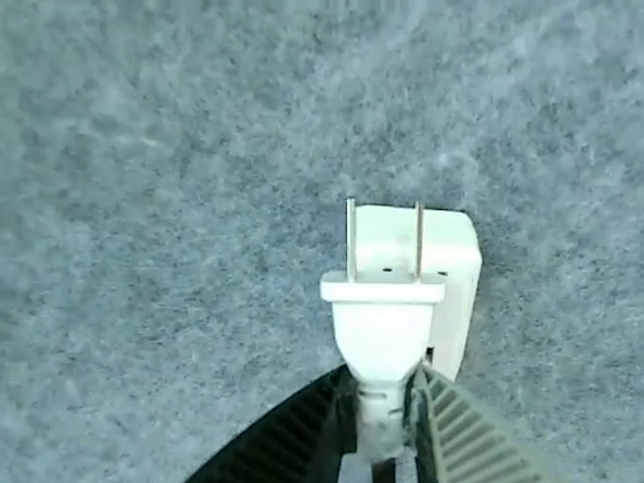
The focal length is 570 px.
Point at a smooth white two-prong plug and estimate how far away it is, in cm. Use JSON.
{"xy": [383, 308], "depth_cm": 11.9}
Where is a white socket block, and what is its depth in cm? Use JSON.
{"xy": [385, 229], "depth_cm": 12.5}
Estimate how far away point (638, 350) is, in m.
0.161
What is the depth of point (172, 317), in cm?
15.6
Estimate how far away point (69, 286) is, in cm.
15.0
